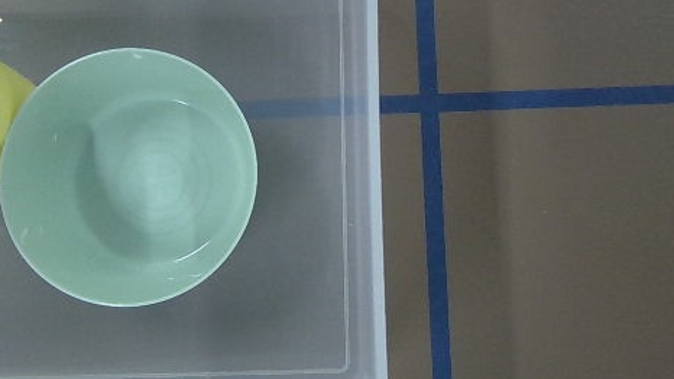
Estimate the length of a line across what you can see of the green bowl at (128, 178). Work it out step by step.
Actual size ≈ 12.2 cm
Edge pixels: (127, 48), (127, 305)
Apparent size = 305 - 48 = 257 px
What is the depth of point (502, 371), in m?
0.349
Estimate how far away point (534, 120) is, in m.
0.360
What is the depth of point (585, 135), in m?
0.360
